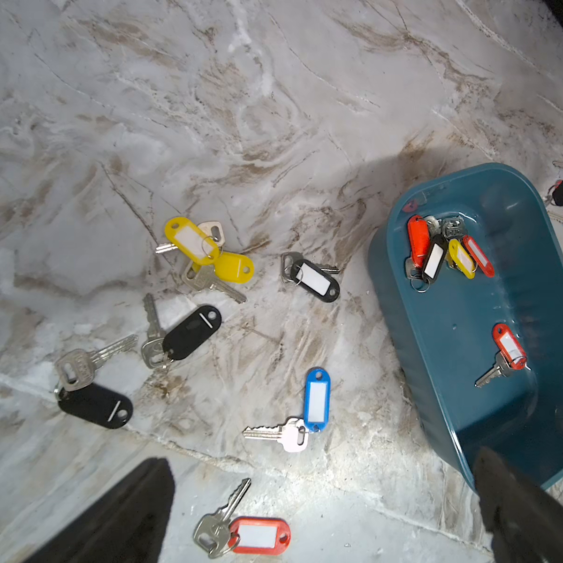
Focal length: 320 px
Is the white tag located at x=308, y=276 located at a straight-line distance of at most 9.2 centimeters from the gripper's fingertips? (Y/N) N
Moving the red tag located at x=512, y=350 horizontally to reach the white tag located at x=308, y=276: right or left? left
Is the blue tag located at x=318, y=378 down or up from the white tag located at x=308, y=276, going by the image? down
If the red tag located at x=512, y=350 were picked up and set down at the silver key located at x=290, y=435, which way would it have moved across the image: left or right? left
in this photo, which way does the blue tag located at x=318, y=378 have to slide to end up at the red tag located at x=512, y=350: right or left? right
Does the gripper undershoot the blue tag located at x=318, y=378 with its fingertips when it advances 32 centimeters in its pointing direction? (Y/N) N
